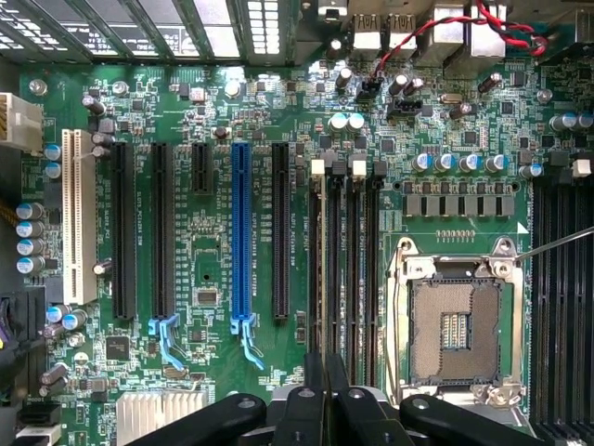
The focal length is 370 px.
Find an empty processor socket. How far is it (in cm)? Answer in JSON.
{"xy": [457, 321], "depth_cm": 20.1}
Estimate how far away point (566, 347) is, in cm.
20.4
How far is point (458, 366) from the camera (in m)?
0.20
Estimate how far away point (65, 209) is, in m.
0.18
